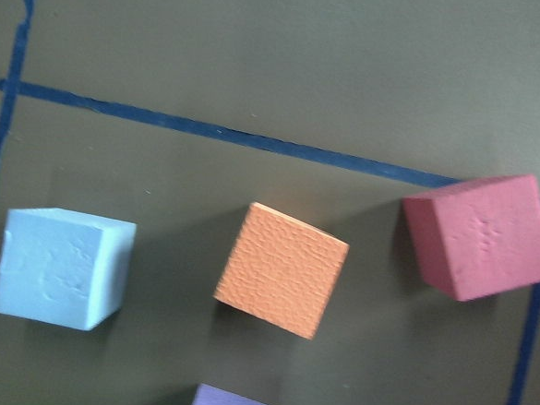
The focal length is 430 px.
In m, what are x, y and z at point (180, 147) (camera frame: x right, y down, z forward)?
(-0.064, -0.040, 0.305)

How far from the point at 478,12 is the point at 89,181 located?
0.988 feet

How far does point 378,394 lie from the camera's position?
0.306m

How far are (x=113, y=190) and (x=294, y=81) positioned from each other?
15.2 centimetres

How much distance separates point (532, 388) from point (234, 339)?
0.701 feet

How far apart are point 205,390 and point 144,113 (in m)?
0.201

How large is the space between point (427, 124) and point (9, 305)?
0.294m

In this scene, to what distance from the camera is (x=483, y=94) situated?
0.302 m

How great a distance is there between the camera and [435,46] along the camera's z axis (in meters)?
0.302

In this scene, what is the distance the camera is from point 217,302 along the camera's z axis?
30.7 cm

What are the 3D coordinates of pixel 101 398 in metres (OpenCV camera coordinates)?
(-0.123, 0.142, 0.308)

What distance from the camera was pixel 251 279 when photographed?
24.5 centimetres

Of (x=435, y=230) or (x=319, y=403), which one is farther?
(x=319, y=403)

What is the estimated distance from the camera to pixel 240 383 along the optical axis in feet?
1.007

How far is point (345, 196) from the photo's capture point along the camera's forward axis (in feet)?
0.998

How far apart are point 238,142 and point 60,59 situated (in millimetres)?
142

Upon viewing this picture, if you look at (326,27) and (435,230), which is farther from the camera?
(326,27)

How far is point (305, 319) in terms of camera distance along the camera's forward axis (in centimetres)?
24.6

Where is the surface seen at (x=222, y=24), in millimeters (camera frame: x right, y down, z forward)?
(-34, -127, 303)

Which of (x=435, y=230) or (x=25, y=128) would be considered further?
(x=25, y=128)

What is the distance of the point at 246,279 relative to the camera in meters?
0.245
